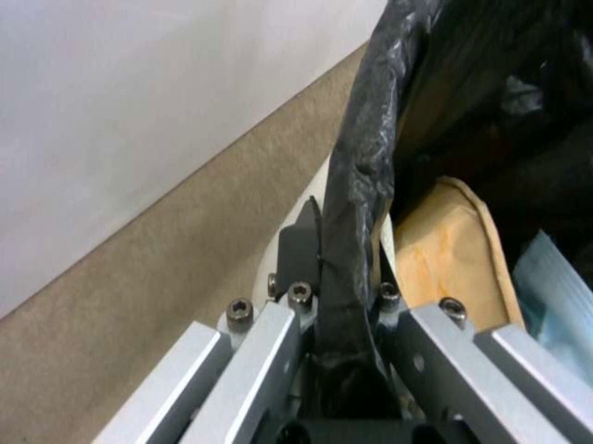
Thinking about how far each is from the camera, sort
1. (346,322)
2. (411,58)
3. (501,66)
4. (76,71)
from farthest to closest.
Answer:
(76,71) > (501,66) > (411,58) > (346,322)

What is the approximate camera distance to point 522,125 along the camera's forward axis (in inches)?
7.27

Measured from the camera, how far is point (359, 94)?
0.367 ft

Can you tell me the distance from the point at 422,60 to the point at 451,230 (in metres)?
0.097

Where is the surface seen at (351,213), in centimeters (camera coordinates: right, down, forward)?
(1.7, -0.1, 9.4)

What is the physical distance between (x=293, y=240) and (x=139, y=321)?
1.304 feet

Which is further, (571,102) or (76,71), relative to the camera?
(76,71)

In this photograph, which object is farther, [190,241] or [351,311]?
[190,241]

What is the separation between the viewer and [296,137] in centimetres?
55.5

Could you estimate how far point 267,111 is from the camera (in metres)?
0.533

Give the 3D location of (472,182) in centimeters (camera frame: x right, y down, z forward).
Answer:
(12.4, -1.9, 21.1)

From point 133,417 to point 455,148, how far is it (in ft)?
0.682

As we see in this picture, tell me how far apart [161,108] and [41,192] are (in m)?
0.146

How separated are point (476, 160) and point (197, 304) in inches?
15.17

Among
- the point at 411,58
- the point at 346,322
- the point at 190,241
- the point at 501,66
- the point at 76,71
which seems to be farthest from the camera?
the point at 190,241

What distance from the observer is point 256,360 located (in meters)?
0.072

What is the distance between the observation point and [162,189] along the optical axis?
462 mm

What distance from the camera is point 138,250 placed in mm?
449

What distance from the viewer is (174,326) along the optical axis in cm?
43.5

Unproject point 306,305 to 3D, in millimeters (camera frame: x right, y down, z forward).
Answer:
(4, 20, 94)

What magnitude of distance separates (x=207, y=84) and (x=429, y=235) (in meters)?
0.323

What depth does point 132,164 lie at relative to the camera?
394 millimetres
